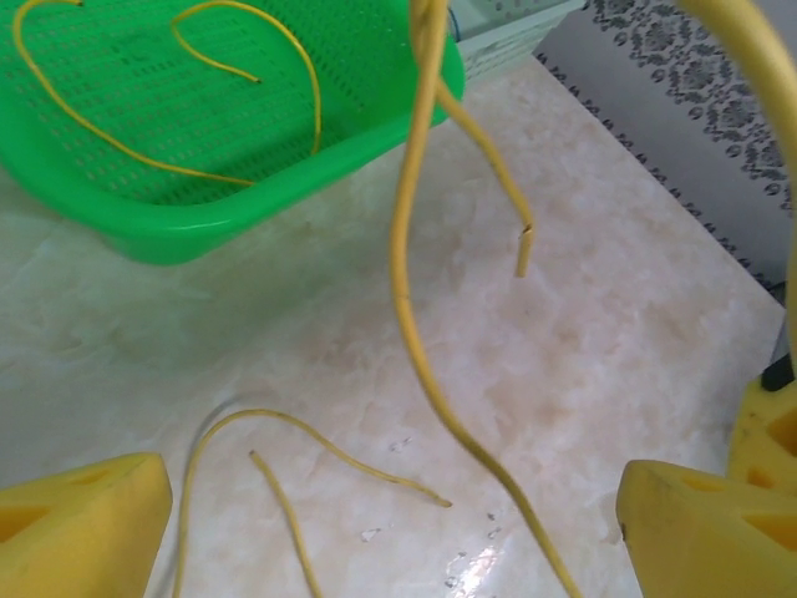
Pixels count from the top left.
Operator: In this photo, is the gripper on the left or the right side of the green basket at (x=108, y=55)?
Robot: right
Operator: Along the horizontal axis of the image, is the white basket at (x=502, y=31) left or right of the green basket at (x=108, y=55)?
Robot: right
